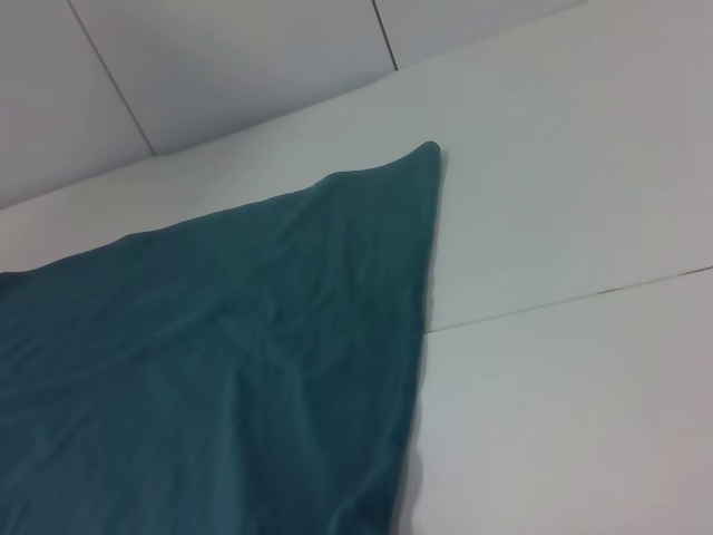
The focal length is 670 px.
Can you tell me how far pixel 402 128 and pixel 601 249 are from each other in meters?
0.36

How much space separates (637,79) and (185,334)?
44.3 centimetres

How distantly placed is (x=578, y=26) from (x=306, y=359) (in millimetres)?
575

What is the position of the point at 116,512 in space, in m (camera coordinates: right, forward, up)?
(-0.133, 0.367, -0.130)

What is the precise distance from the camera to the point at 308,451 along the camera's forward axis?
0.35 m

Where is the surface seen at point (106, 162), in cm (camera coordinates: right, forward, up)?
(-39.5, 104.6, 16.7)

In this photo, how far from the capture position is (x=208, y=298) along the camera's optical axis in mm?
550

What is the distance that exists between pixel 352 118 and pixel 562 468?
0.61 metres

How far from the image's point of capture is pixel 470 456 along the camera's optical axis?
1.018 feet

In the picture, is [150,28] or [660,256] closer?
[660,256]

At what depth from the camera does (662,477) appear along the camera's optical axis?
0.874 feet

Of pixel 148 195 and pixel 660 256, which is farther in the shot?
pixel 148 195

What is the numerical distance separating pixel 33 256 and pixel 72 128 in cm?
27.3

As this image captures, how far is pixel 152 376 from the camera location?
1.571 ft

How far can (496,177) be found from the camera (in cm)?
54.3

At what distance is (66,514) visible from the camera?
1.257 ft

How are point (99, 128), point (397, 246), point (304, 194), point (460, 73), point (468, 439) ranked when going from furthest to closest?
point (99, 128) → point (460, 73) → point (304, 194) → point (397, 246) → point (468, 439)

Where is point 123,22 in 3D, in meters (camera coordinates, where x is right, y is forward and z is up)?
(-0.323, 0.918, 0.334)

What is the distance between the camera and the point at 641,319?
1.132ft

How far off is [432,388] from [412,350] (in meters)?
0.04

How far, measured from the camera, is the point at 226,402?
0.41m

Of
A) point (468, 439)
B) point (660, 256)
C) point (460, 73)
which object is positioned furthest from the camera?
point (460, 73)

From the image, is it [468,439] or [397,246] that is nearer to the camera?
[468,439]
